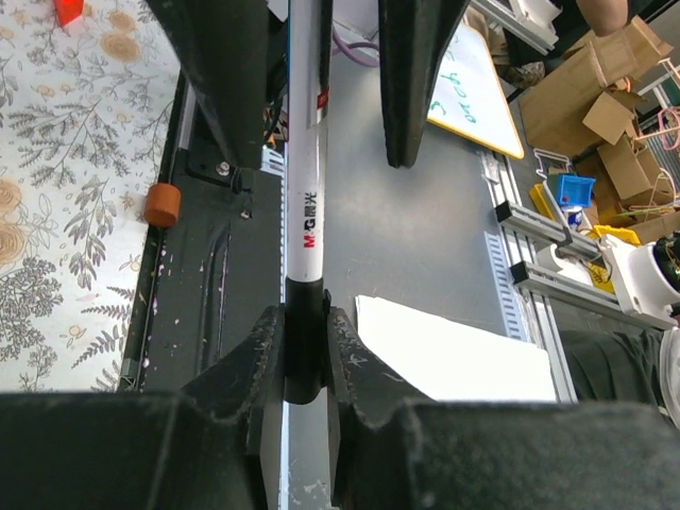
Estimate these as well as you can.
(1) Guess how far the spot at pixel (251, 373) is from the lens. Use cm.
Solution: That's 8.9 centimetres.
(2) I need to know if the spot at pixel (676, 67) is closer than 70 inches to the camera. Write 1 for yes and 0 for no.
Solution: 0
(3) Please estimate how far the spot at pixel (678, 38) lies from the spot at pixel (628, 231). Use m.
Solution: That's roughly 1.965 metres.
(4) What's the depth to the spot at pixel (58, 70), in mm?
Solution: I'd estimate 420 millimetres.
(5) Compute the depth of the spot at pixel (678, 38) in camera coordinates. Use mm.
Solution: Approximately 3644 millimetres.
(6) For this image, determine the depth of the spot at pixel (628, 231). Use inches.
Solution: Roughly 108.7 inches from the viewpoint.
